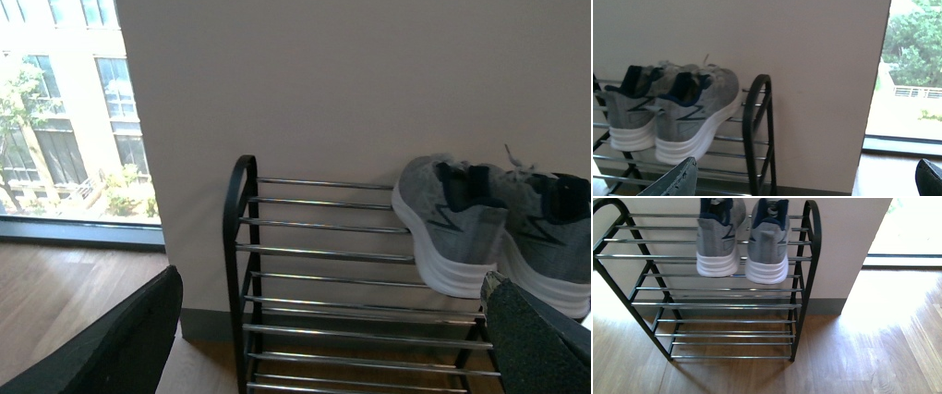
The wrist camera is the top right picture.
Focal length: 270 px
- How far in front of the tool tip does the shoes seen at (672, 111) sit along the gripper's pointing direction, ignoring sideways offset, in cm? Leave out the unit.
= 23.9
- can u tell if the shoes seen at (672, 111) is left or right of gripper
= left
